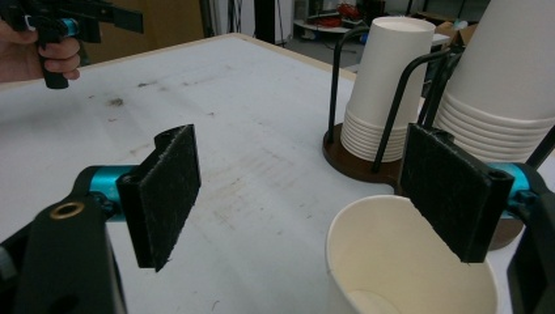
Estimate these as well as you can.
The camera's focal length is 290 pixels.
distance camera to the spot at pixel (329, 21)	288.7 cm.
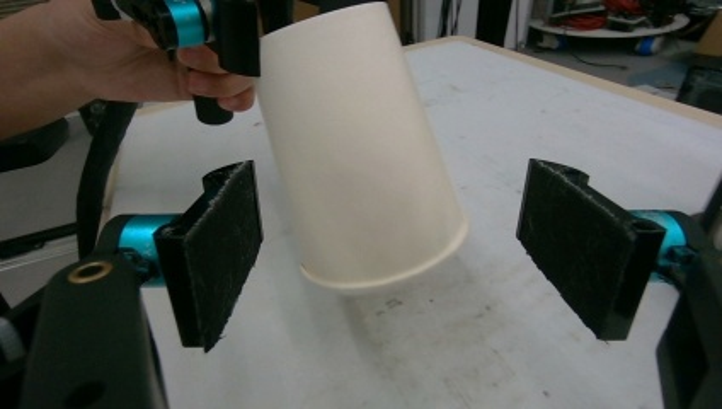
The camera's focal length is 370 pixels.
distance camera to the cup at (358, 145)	13.6 cm.
